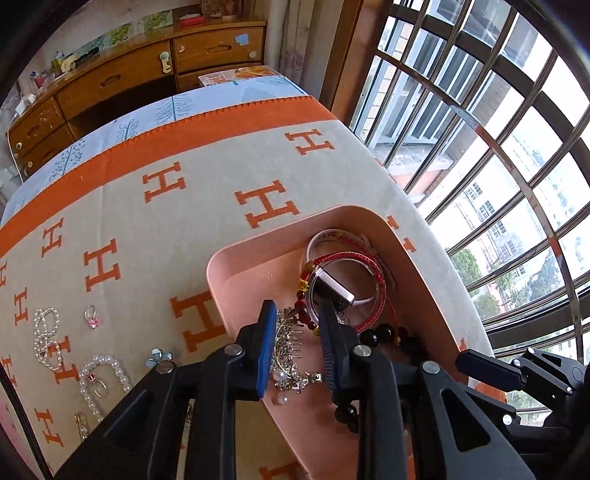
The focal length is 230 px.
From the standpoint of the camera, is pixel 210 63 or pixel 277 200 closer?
pixel 277 200

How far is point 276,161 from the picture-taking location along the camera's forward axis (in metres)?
0.23

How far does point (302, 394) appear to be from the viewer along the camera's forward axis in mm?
135

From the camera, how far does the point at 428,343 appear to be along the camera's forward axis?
0.477 feet

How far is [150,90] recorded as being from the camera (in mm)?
562

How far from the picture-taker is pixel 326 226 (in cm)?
17.1

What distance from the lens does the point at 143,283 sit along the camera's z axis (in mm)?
158

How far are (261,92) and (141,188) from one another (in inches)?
9.72

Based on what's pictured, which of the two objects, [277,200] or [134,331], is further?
[277,200]

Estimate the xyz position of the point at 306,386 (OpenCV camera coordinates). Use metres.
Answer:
(0.009, 0.094, 0.138)

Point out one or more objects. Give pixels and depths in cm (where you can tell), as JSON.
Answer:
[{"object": "wooden dresser", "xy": [129, 78]}, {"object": "rhinestone tiara", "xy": [288, 332], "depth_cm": 14.4}, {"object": "red cord bracelet", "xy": [344, 254]}, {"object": "small clip", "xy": [159, 356]}, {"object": "pink tray", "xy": [236, 266], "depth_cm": 15.7}, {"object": "silver bangle", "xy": [369, 299]}]

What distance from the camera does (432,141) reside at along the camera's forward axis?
4.066ft

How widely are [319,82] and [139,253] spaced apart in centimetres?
83.2

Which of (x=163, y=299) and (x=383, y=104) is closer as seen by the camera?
(x=163, y=299)

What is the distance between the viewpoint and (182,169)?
21.2 cm

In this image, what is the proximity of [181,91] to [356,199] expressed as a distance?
2.771 ft

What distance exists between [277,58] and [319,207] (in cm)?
83.2

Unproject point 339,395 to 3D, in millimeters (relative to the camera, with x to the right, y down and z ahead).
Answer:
(15, 48, 64)
